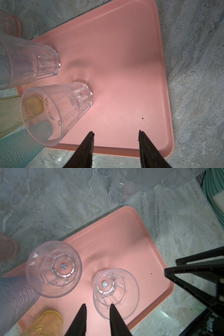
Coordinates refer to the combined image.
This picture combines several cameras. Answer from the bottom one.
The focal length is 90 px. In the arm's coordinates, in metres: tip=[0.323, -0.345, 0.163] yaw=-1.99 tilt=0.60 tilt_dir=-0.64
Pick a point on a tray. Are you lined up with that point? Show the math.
Tray: pixel (125, 240)
Spot straight below the gripper: (88, 282)
Error right in the image ~ 0.104 m
Error up in the image ~ 0.105 m
Image right, in the arm's axes = (cos(yaw), sin(yaw)) = (cos(-1.99), sin(-1.99)) = (-0.407, -0.913)
Image up, in the arm's axes = (-sin(yaw), cos(yaw)) = (0.913, -0.407)
Move = error right * image right + error up * image up = 0.104 * (-0.407, -0.913) + 0.105 * (0.913, -0.407) = (0.054, -0.138) m
New position = tip + move = (0.323, -0.345) + (0.054, -0.138) = (0.377, -0.483) m
Length of the move = sqrt(0.054**2 + (-0.138)**2) = 0.148 m
Lined up (within 0.02 m)? 0.148 >= 0.02, so no
